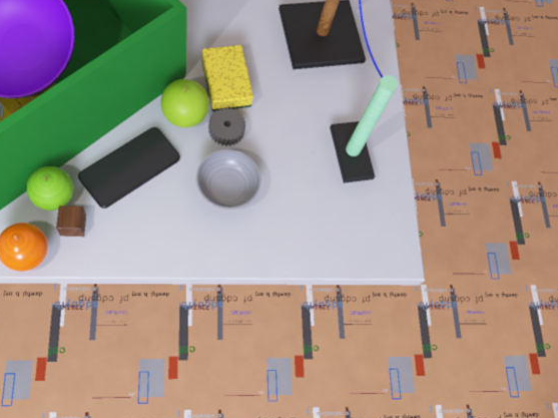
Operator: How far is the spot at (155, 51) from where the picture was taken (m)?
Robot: 0.922m.
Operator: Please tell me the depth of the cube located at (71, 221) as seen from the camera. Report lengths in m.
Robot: 0.897m.
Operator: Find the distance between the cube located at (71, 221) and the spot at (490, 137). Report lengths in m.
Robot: 1.596m.
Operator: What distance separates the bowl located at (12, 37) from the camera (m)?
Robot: 0.941m.
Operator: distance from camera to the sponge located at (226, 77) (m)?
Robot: 1.029m.
